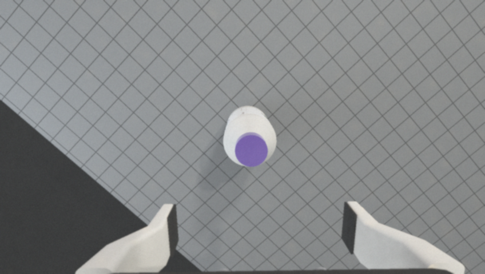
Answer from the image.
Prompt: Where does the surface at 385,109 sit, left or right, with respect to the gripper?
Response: right

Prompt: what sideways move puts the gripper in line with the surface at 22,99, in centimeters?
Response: left: 29.4 centimeters

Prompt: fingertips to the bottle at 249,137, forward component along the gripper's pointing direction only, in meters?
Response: 0.096 meters

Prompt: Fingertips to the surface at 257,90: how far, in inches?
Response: 8.9 inches

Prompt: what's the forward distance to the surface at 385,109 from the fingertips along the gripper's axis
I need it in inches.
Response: 8.6 inches

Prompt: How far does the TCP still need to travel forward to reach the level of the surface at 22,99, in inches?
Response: 8.5 inches

